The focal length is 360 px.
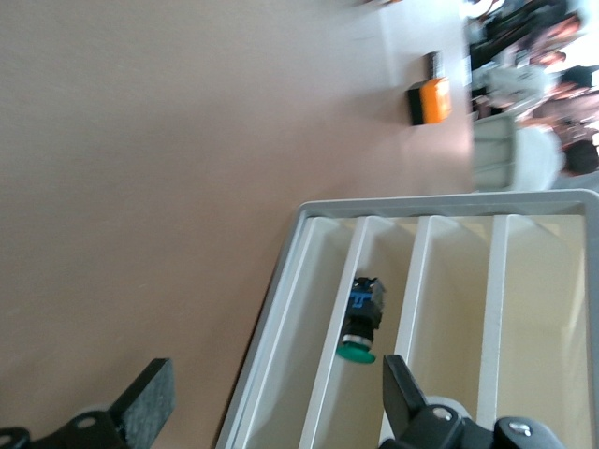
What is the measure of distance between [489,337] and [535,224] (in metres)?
0.117

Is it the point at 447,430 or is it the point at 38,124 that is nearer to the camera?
the point at 447,430

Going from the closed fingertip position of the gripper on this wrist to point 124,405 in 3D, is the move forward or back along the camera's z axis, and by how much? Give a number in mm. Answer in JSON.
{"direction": "back", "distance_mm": 49}

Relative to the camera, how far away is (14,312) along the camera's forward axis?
20.4 cm

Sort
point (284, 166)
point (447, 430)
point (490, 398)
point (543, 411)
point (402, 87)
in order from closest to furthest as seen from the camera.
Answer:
point (447, 430) → point (490, 398) → point (543, 411) → point (284, 166) → point (402, 87)

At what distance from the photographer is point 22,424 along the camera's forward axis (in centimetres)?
20.9

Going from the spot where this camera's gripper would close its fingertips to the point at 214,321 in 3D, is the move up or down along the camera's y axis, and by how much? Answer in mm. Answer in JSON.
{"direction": "down", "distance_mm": 22}

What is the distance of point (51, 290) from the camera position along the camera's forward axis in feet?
0.719

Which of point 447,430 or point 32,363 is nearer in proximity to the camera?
point 447,430

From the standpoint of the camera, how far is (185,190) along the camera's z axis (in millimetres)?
300

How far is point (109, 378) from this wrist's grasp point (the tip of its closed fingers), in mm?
156

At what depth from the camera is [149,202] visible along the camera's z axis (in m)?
0.272

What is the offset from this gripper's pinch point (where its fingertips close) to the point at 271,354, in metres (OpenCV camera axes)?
(-0.019, 0.060, 0.189)

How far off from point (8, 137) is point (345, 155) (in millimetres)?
409

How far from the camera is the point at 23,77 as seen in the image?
0.672 ft

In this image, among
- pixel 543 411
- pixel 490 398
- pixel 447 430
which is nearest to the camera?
pixel 447 430

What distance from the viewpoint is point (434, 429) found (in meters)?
0.098

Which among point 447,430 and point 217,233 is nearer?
point 447,430

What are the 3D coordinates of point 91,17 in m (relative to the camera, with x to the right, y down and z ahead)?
(-0.138, -0.138, 0.235)

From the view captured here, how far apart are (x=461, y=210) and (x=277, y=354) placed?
0.225 m

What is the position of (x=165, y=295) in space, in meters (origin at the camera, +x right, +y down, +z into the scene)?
(-0.108, 0.053, 0.286)

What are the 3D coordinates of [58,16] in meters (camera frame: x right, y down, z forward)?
(-0.148, -0.129, 0.219)

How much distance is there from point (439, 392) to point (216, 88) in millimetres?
329

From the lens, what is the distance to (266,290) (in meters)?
0.389

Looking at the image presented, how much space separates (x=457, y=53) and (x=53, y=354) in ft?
4.245

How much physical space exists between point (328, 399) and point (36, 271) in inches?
9.66

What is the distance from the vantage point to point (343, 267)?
39.6 cm
